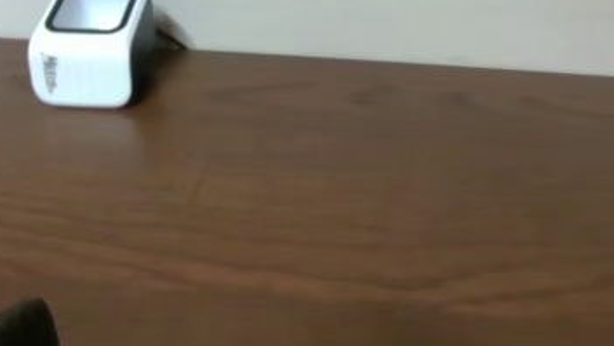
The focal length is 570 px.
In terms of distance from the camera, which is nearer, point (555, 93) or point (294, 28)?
point (555, 93)

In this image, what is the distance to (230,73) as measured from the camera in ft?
1.87

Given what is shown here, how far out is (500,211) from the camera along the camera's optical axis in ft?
1.27

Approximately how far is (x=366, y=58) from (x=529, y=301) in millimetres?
351

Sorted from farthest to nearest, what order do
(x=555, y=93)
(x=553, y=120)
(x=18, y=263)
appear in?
(x=555, y=93) → (x=553, y=120) → (x=18, y=263)

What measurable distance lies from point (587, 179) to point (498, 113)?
111mm

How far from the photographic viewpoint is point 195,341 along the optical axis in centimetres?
30.1

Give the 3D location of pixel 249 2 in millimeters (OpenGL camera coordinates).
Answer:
(-60, 179, -585)

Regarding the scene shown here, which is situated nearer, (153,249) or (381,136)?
(153,249)

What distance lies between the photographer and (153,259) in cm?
35.1

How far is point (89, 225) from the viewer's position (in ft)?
1.24

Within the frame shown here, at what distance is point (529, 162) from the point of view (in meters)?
0.44

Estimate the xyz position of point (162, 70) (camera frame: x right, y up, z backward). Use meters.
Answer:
(-0.147, 0.105, -0.577)

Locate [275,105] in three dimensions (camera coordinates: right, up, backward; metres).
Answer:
(-0.028, 0.063, -0.517)

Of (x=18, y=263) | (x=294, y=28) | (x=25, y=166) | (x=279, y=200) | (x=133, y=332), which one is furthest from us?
(x=294, y=28)

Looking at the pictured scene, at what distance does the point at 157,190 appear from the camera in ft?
1.34

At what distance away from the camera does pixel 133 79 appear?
502mm

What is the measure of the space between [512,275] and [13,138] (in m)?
0.40

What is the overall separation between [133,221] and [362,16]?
0.33m

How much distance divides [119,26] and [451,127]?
0.30 meters

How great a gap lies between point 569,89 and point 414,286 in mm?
331

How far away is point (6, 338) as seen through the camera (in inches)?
3.29
